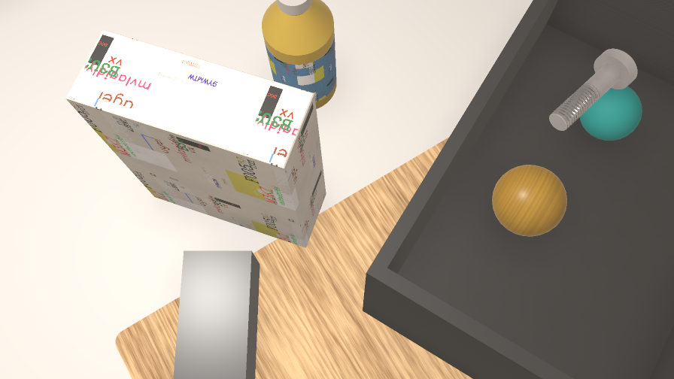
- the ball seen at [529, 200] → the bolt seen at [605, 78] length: 13 cm.
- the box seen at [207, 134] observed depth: 43 cm.
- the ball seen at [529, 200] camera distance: 56 cm.
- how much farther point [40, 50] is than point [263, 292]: 9 cm.
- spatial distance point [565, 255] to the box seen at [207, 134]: 37 cm.
